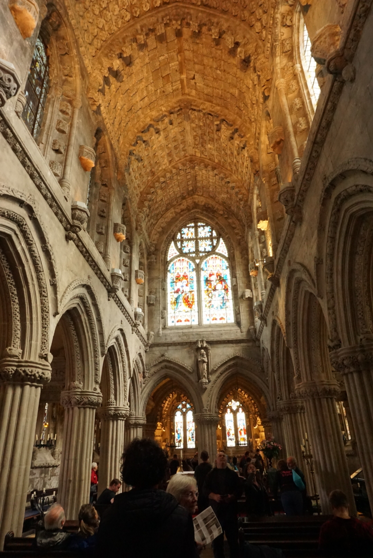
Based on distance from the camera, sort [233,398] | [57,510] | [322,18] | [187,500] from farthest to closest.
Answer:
[233,398]
[322,18]
[57,510]
[187,500]

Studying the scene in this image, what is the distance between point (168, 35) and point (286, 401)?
12.7m

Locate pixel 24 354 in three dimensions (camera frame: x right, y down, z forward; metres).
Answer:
(-2.90, 1.35, 7.02)

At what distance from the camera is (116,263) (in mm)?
13430

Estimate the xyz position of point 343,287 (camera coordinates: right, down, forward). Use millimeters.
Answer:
(2718, 146, 6777)

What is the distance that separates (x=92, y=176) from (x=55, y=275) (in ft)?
19.6

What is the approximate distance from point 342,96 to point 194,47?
944 cm

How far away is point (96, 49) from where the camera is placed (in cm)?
1189

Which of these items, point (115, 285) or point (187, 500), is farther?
point (115, 285)

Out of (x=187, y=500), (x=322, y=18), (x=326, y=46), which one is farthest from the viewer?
(x=322, y=18)

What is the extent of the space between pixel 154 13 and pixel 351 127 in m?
9.80

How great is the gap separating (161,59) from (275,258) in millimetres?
8047

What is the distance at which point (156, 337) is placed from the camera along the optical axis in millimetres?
18516

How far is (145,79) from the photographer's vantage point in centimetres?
1397

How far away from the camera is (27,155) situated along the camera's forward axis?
6879 millimetres

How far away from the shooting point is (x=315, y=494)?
9672 mm

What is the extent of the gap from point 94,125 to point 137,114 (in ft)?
10.9

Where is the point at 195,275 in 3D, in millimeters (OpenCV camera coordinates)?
(478, -189, 20484)

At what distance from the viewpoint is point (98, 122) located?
1240 centimetres

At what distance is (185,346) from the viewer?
18031mm

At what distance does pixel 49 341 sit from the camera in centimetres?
752

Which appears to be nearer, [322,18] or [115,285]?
[322,18]

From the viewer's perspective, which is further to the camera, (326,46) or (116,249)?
(116,249)
